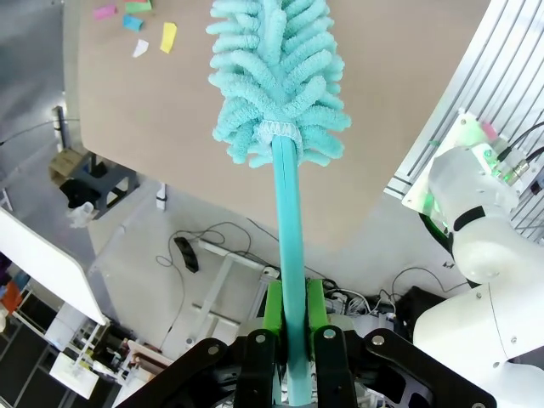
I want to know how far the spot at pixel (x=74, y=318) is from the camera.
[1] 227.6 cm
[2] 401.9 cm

[2]

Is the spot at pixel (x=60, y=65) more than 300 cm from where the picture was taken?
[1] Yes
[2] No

[2]

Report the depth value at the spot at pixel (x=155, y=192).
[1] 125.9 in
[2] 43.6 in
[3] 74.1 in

[3]

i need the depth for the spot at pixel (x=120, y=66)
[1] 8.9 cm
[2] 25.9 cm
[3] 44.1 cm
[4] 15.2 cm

[3]

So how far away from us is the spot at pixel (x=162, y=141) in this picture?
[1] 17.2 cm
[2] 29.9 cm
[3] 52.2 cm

[3]

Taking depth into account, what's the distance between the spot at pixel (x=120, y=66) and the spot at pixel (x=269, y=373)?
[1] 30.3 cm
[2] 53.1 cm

[2]

